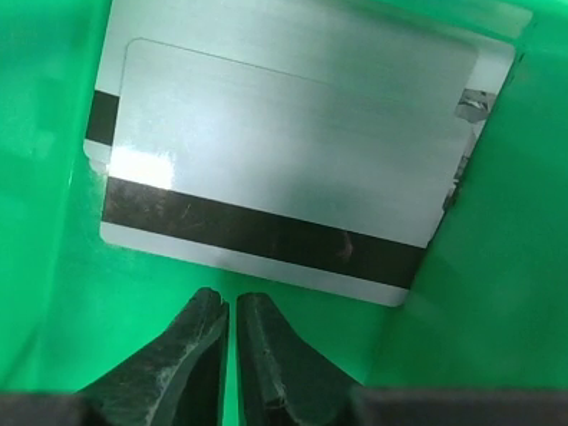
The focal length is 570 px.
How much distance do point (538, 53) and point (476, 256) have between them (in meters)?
0.048

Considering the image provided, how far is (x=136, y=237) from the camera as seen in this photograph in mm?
153

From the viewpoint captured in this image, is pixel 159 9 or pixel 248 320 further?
pixel 159 9

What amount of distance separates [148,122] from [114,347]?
0.070 metres

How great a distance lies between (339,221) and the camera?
0.154 metres

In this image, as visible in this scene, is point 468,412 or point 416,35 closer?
point 468,412

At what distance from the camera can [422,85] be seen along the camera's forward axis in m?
0.142

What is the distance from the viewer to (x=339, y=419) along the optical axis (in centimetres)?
3.7

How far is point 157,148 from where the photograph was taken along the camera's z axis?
14.4 centimetres

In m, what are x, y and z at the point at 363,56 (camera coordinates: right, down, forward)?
(0.019, -0.038, 0.139)

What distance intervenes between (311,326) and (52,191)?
0.082m

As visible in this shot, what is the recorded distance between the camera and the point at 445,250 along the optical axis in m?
0.150

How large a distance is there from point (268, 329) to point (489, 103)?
83 mm

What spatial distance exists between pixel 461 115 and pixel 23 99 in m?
0.102

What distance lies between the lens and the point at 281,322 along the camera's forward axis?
4.39 inches

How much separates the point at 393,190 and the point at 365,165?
0.010 meters

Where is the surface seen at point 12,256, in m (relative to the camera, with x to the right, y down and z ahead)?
(-0.060, 0.009, 0.119)

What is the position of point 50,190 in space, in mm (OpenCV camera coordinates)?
(-57, -6, 135)

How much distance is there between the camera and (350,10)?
5.33 inches

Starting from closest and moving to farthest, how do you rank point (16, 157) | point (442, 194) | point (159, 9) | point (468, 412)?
point (468, 412) → point (16, 157) → point (159, 9) → point (442, 194)

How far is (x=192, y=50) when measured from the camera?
0.445ft

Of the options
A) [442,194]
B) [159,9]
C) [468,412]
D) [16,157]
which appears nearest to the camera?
[468,412]
